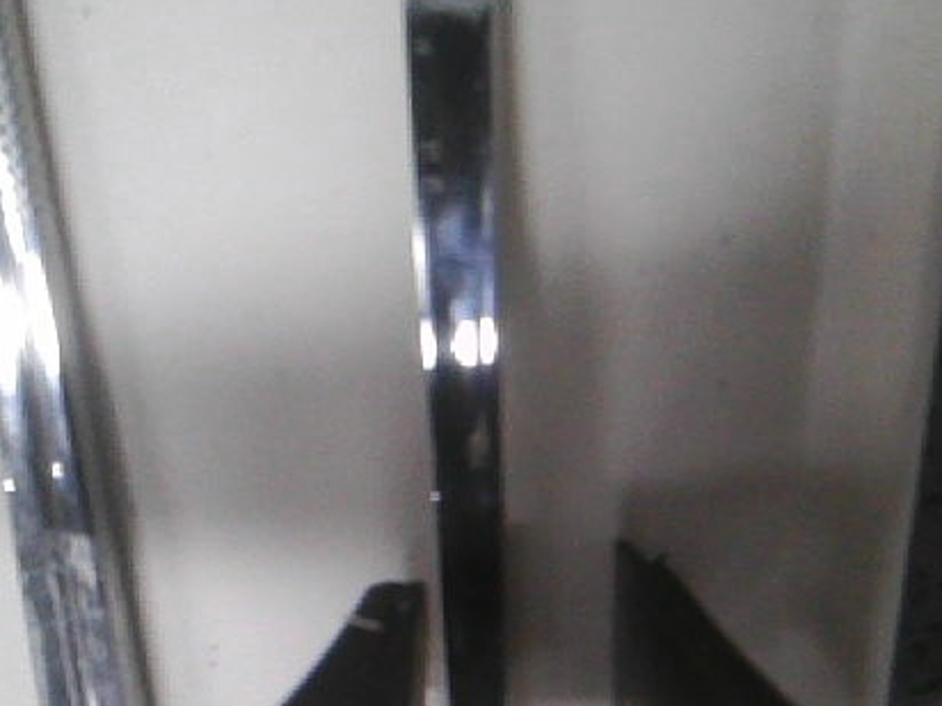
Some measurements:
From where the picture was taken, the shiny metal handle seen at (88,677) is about five inches away.
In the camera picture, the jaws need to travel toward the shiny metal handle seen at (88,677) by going down.
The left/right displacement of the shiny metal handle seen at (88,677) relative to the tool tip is two inches to the left.
